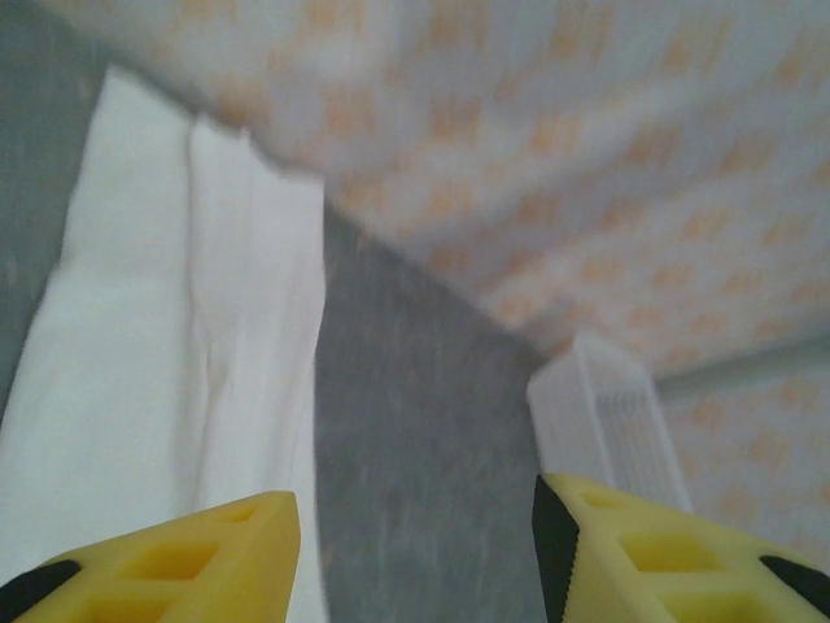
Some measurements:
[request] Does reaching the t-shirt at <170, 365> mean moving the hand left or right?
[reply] left
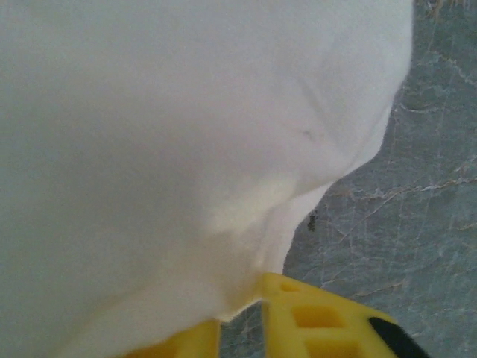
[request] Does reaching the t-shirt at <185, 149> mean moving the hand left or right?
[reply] left
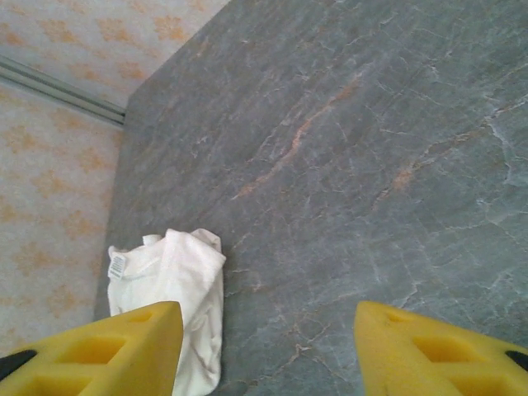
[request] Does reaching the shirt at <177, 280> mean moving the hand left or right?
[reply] left
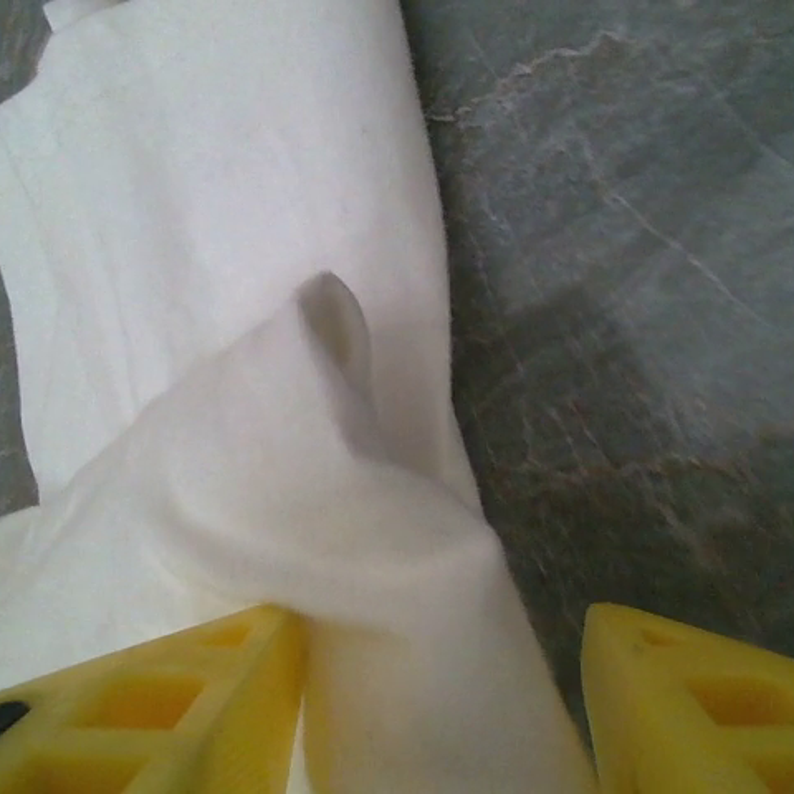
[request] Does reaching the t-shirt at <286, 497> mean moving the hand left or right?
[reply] left
